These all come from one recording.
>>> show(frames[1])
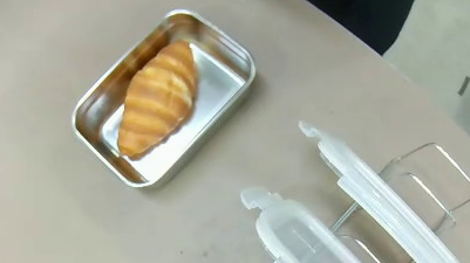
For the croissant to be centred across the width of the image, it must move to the right.
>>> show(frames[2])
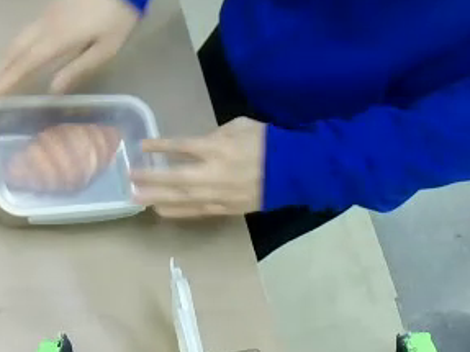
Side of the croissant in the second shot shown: left.
